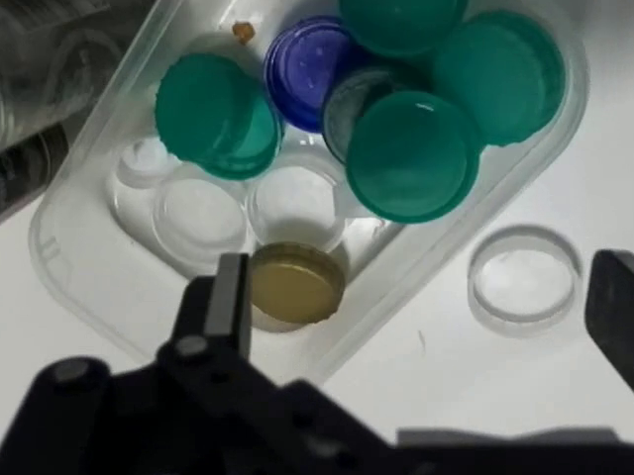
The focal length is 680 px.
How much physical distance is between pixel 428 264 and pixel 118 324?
139mm

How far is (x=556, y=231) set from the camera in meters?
0.249

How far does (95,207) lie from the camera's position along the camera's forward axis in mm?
278

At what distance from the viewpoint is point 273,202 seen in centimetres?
26.3

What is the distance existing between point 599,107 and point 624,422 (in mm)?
131

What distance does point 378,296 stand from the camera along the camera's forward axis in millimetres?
276

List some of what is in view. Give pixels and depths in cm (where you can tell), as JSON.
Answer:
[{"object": "white ring-like lid", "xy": [523, 282]}, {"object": "clear container", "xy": [87, 244]}, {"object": "gold lid", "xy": [297, 282], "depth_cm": 25.8}, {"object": "blue lid", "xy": [308, 66], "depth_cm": 22.6}]

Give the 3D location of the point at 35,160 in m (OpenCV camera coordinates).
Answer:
(-0.093, -0.026, 0.220)

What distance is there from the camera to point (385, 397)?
29.9 cm

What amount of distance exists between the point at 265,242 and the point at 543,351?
0.117 meters

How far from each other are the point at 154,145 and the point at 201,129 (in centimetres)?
3.2

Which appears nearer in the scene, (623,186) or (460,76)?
(460,76)

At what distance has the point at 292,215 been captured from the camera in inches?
10.41

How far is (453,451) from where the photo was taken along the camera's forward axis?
0.293ft

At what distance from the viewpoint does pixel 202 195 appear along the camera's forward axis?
26.7 cm

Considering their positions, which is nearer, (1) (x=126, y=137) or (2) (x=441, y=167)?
(2) (x=441, y=167)

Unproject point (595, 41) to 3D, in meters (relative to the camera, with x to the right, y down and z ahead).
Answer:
(0.089, -0.063, 0.218)

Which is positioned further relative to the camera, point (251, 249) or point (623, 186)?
point (251, 249)
